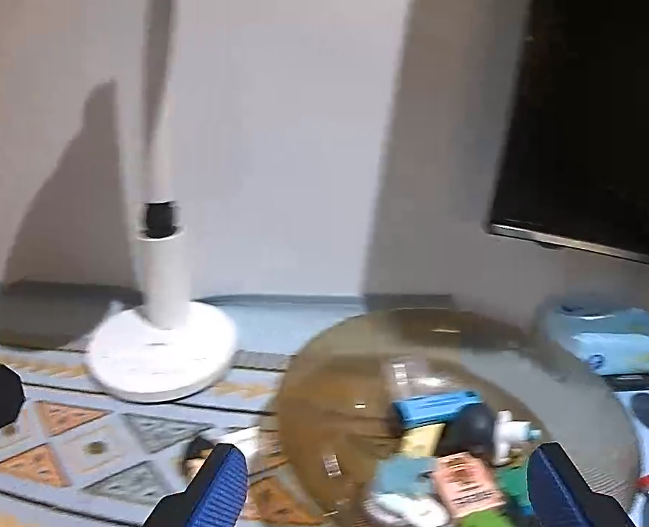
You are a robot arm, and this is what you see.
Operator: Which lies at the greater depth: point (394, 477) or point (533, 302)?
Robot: The more distant is point (533, 302).
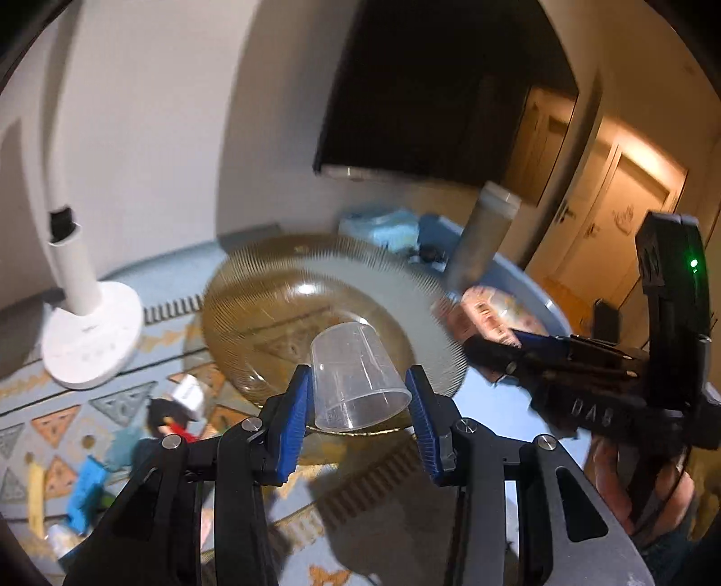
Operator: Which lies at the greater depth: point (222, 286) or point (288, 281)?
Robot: The more distant is point (288, 281).
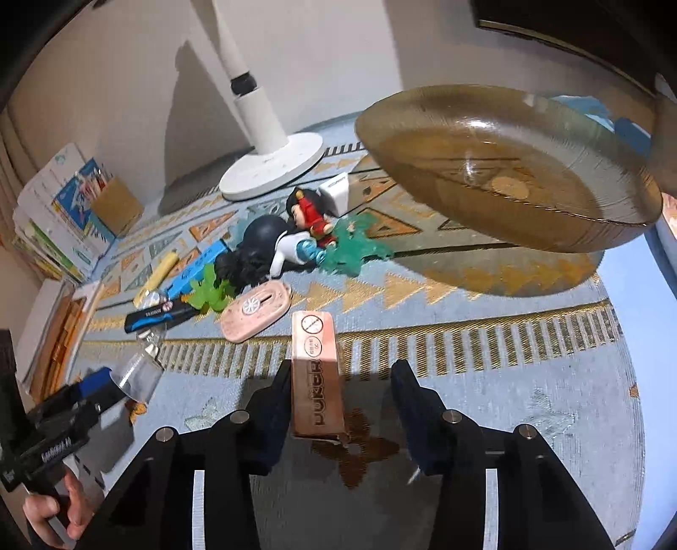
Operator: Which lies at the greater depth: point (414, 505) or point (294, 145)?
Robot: The more distant is point (294, 145).
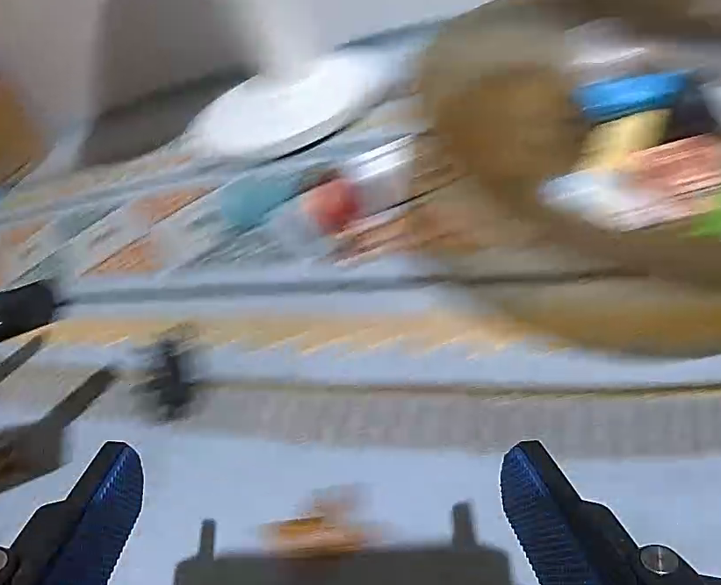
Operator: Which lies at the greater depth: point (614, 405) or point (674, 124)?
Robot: The more distant is point (674, 124).
